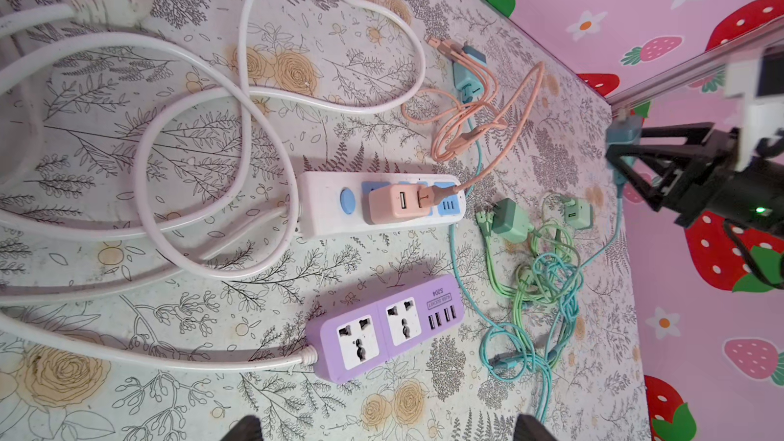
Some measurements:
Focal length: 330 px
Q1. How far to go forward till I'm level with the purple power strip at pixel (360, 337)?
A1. Approximately 0.151 meters

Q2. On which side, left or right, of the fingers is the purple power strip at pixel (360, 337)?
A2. Left

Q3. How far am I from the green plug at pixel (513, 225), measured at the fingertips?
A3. Approximately 0.379 meters

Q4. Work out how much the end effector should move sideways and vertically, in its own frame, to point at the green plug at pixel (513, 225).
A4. Right by 0.166 meters / down by 0.083 meters

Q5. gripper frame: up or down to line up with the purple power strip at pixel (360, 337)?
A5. Down

